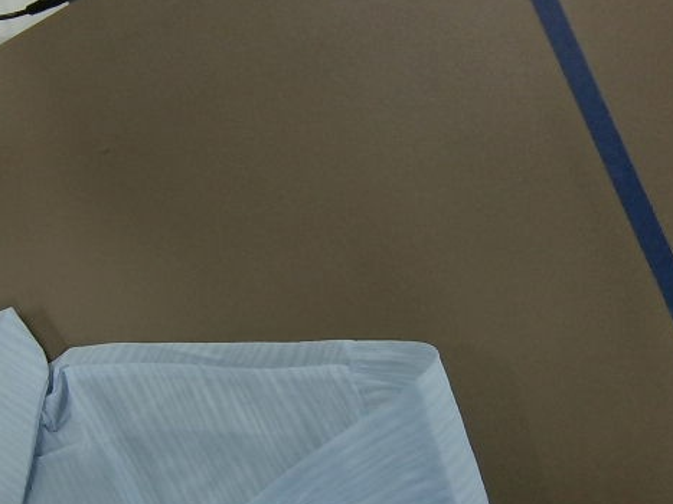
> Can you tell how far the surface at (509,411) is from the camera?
approx. 28.9 cm
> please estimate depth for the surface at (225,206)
approx. 32.2 cm
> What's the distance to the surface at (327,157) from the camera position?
approx. 31.3 cm
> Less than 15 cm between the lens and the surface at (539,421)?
no
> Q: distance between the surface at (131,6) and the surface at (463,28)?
approx. 16.5 cm
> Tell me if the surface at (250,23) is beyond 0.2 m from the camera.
yes
